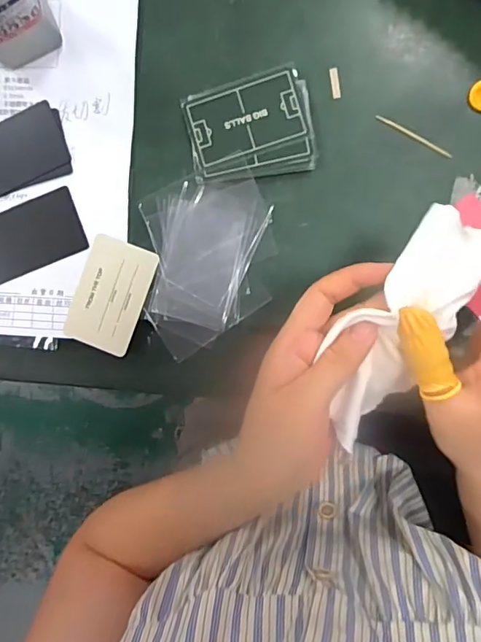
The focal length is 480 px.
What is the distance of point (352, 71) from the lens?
357 mm

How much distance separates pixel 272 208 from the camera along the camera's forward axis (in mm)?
359

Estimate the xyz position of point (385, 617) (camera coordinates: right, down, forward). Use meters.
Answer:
(0.082, 0.168, 0.272)

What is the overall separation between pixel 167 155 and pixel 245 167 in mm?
63

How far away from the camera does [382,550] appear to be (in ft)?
1.003

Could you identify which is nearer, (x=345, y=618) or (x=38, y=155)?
(x=345, y=618)

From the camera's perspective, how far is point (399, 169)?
0.358m

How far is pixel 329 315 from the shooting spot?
10.71 inches

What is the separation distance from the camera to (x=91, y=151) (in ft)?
1.241

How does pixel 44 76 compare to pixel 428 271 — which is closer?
pixel 428 271

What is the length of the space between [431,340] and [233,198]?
0.598 feet

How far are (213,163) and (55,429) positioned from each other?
103.4 cm

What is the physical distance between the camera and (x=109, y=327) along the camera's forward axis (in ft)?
1.238

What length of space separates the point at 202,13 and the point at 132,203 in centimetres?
15.5

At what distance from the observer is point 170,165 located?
0.370 m

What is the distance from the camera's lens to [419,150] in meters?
0.356

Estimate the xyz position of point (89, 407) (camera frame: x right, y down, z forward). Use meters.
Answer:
(-0.372, 0.212, 1.180)

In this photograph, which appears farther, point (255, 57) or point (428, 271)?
point (255, 57)

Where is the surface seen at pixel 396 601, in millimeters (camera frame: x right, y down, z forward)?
(90, 161, 275)

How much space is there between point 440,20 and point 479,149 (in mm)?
99

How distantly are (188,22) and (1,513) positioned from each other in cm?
123.0
